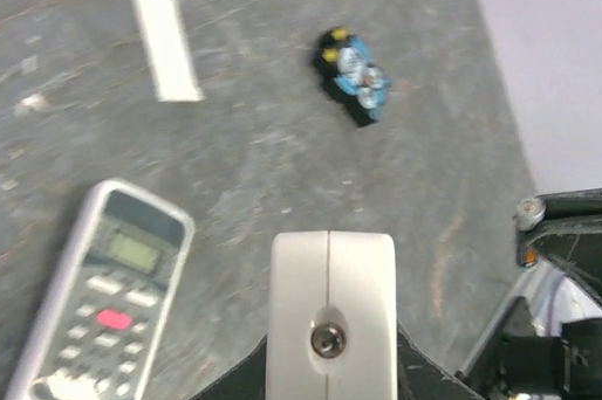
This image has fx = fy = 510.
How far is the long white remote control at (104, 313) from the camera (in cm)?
22.6
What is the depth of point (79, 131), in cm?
24.8
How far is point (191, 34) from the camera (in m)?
0.304
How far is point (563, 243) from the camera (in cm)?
19.6
